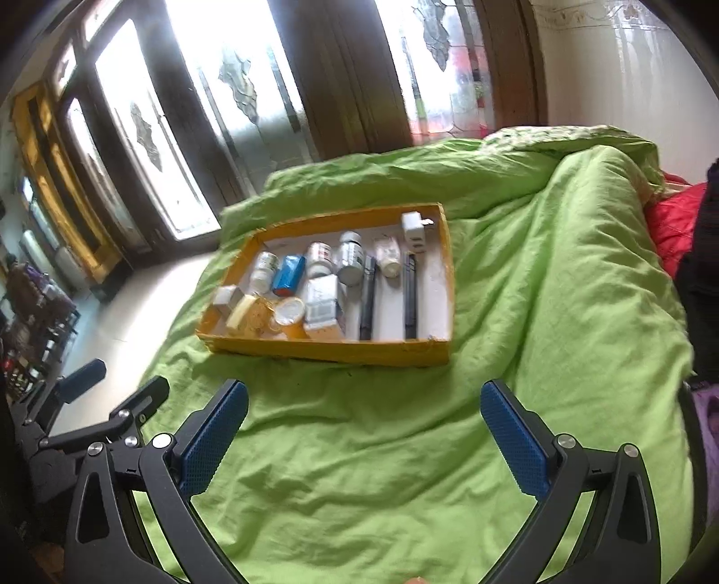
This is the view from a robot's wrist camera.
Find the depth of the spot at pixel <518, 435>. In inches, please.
~2.8 inches

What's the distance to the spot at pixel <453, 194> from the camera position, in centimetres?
~39.1 centimetres

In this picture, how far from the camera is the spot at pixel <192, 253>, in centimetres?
~169.4 centimetres

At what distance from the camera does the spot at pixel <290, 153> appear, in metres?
~1.110 metres

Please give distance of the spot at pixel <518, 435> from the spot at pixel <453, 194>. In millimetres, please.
~396 millimetres

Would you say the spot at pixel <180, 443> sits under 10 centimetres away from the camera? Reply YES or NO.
YES

